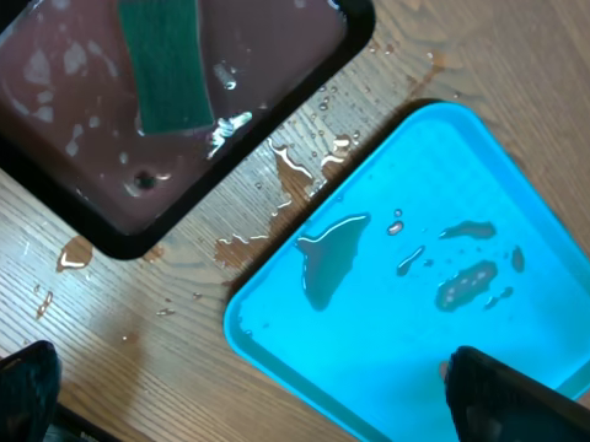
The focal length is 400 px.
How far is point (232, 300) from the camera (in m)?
0.362
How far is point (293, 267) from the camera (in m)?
0.376
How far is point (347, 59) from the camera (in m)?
0.301
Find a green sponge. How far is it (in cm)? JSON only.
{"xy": [160, 22], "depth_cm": 27.1}
